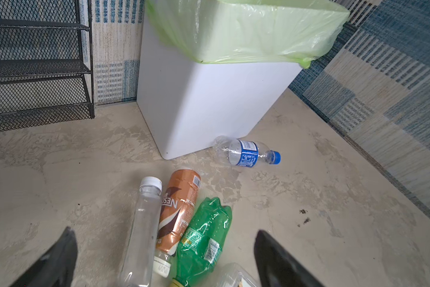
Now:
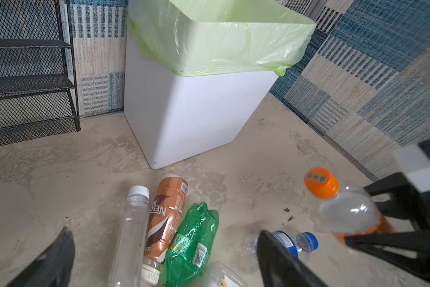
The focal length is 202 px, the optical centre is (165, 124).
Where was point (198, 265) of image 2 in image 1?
[210, 261]
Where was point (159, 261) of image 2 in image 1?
[169, 254]
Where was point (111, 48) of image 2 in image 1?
[127, 34]
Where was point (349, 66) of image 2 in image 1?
[379, 63]
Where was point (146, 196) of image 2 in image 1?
[158, 187]
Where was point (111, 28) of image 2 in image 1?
[128, 13]
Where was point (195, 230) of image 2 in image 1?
[207, 225]
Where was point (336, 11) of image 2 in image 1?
[369, 2]
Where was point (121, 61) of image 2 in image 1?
[137, 49]
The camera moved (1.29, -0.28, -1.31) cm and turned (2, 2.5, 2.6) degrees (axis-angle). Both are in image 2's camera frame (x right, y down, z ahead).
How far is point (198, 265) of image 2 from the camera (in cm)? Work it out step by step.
In image 1: (210, 261)
Lens distortion: small, but non-square pixels can throw off triangulation
Depth ≈ 31.7 cm
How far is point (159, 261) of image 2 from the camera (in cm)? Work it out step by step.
In image 1: (169, 254)
Lens distortion: small, but non-square pixels can throw off triangulation
Depth ≈ 31.8 cm
